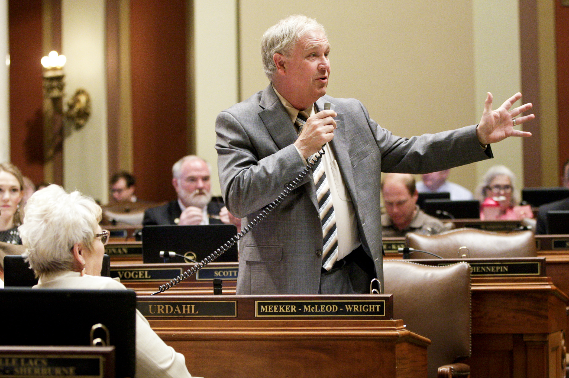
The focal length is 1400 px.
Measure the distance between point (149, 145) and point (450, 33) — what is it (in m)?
5.25

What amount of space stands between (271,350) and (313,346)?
13 centimetres

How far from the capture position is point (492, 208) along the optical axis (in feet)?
36.7

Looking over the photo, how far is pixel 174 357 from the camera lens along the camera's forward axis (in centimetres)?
333

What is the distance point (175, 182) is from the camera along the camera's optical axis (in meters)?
11.3

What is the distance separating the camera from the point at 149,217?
10.6 meters

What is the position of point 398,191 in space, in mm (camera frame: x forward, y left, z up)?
(9500, -775, -20)

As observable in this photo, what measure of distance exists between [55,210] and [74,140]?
52.3ft

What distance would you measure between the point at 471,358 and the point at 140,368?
3.00 metres

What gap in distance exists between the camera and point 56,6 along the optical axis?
19.6 m

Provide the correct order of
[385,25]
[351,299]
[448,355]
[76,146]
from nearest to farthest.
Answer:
[351,299], [448,355], [385,25], [76,146]

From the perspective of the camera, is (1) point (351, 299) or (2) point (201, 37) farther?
(2) point (201, 37)

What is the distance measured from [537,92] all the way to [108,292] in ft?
44.3

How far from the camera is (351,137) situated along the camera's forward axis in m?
4.52

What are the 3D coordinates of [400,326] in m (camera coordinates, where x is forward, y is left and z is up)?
(3.91, -0.32, -0.38)

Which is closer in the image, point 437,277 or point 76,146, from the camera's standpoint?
point 437,277

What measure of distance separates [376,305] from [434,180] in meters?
10.5

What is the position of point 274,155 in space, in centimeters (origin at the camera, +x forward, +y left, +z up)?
(407, 3, 10)

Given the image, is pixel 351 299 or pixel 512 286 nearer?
pixel 351 299

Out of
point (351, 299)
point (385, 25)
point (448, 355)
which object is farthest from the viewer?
point (385, 25)

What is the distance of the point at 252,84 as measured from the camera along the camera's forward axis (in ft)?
49.9

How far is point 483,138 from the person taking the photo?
4.44m

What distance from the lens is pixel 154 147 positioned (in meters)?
18.7
